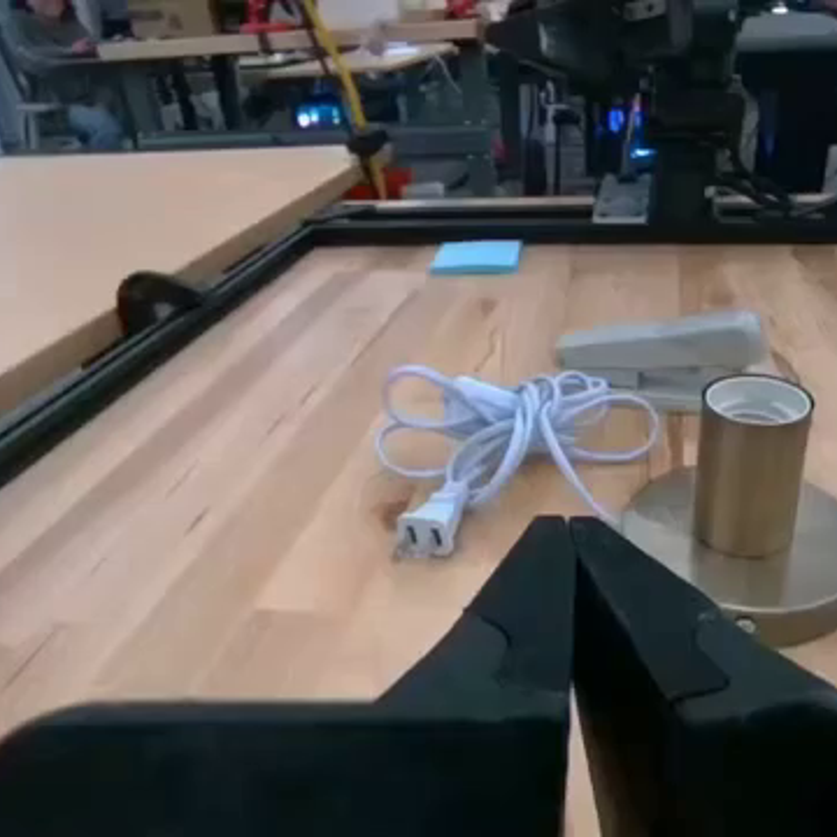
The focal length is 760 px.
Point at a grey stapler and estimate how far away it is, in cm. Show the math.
Pixel: (656, 359)
Endpoints: (658, 321), (668, 409)
Size in the image = √((668 − 658)² + (409 − 321)²) = 89 px
Actual size ≈ 4.9 cm
Distance from the camera = focal length × actual size / size in the image = 760 × 4.9 / 89 = 41.8 cm
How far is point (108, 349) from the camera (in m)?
0.562
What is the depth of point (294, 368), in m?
0.493
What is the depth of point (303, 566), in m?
0.323
